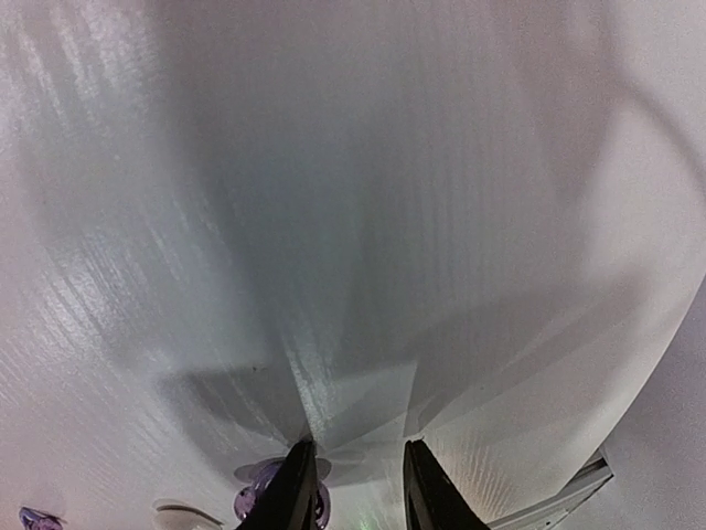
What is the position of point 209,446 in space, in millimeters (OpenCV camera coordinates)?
(-38, 48, 86)

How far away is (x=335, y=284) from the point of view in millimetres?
64

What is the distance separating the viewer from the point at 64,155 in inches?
1.62

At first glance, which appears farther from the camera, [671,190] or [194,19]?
[671,190]

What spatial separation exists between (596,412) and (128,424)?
0.566 ft

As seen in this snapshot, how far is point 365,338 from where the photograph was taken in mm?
73

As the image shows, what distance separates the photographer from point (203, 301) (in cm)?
6.0

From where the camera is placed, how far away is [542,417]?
117mm

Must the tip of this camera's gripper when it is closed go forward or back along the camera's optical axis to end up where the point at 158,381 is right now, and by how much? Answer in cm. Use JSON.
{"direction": "back", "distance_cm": 2.4}

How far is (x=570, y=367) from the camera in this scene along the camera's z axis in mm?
100

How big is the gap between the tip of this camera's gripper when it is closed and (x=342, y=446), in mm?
6

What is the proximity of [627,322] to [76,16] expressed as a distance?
145mm

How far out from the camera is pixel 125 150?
43 mm

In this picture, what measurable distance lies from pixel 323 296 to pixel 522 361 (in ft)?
0.194

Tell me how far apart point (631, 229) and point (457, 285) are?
4.7 centimetres

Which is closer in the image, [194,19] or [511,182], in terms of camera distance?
[194,19]

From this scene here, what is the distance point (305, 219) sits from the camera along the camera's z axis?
0.056 metres

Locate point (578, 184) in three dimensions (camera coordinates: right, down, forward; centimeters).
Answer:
(4.2, -1.5, 6.1)

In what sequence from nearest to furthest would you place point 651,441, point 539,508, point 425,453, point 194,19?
point 194,19 → point 425,453 → point 651,441 → point 539,508

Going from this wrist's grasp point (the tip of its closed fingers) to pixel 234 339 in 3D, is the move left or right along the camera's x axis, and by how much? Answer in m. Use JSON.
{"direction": "left", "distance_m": 0.023}

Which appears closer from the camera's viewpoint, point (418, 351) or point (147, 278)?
point (147, 278)

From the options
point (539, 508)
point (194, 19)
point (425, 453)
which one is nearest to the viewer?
point (194, 19)

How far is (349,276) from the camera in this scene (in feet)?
0.207

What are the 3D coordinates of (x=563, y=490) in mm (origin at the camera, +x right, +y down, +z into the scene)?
(174, 189, 241)

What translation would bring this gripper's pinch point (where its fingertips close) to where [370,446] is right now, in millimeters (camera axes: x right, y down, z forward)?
(3, 0, 6)

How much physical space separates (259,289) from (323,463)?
2.68 inches

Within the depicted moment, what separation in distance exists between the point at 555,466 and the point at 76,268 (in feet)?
0.729
